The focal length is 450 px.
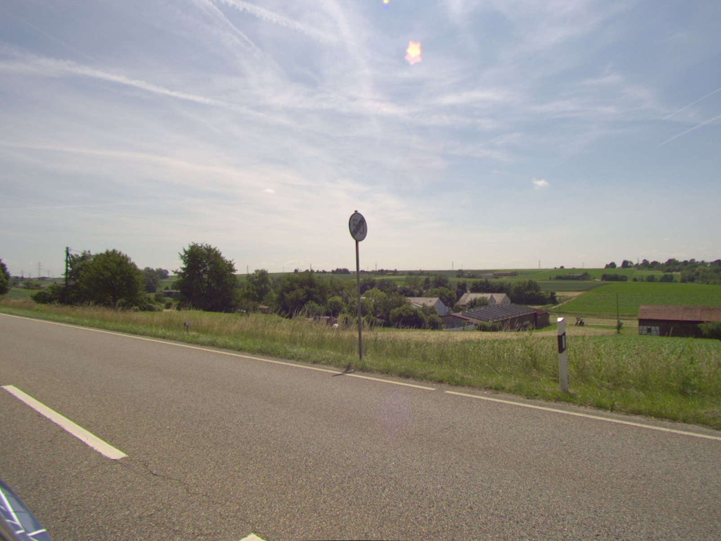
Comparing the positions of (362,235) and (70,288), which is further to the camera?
(70,288)

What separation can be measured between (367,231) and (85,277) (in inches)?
2416

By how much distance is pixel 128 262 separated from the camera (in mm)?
61389

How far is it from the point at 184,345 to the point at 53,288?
236ft

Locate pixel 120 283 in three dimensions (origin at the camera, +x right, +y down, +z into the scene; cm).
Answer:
(-3193, 167, 5970)

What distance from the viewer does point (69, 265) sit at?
227ft

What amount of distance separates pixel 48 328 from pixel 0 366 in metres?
10.1

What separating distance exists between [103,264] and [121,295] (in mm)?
5499

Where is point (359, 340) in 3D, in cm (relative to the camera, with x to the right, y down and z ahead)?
(-3, 178, 1179)

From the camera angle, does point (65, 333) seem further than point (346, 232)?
Yes

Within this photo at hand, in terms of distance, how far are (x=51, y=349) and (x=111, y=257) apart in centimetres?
5775

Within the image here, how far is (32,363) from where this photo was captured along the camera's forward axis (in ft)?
27.8

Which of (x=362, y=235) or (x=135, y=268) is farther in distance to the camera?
(x=135, y=268)

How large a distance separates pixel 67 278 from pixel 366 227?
75.9 meters

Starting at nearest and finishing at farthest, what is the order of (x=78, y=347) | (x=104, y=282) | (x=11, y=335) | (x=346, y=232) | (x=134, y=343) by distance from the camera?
1. (x=346, y=232)
2. (x=78, y=347)
3. (x=134, y=343)
4. (x=11, y=335)
5. (x=104, y=282)

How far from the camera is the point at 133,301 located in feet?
211

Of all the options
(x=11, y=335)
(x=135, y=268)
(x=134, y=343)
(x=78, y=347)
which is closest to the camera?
(x=78, y=347)

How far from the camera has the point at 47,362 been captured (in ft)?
28.4

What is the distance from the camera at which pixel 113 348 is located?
10902mm

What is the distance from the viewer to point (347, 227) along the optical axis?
8.97 meters

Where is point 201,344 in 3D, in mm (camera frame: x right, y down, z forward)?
(-4146, 1876, 11687)

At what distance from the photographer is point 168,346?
11569 millimetres

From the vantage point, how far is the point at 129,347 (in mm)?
11075
